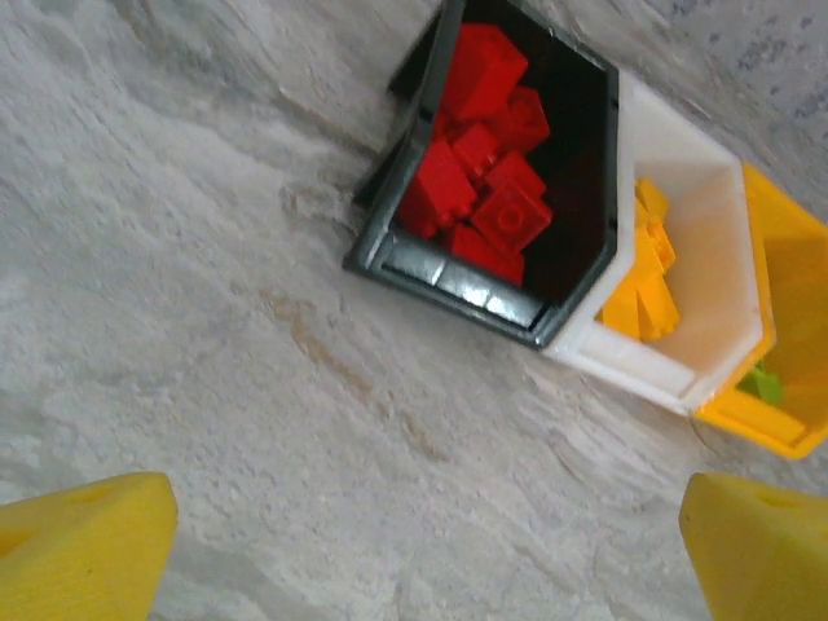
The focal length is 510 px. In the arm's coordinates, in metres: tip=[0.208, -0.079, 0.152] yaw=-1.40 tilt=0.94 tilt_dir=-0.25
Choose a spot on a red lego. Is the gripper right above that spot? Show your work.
Red lego: at (487, 70)
Where the gripper would land: (257, 509)
Error right in the image ≈ 0.078 m
Error up in the image ≈ 0.218 m
Image right, in the arm's axes = (cos(yaw), sin(yaw)) = (cos(-1.40), sin(-1.40)) = (0.170, -0.985)
Image up, in the arm's axes = (-sin(yaw), cos(yaw)) = (0.985, 0.170)
Move = error right × image right + error up × image up = 0.078 × (0.170, -0.985) + 0.218 × (0.985, 0.170) = (0.228, -0.040) m
Goal = tip + move = (0.208, -0.079) + (0.228, -0.040) = (0.436, -0.119) m
Length of the move = √(0.228² + (-0.040)²) = 0.231 m
Lined up (within 0.02 m)? 0.231 ≥ 0.02, so no
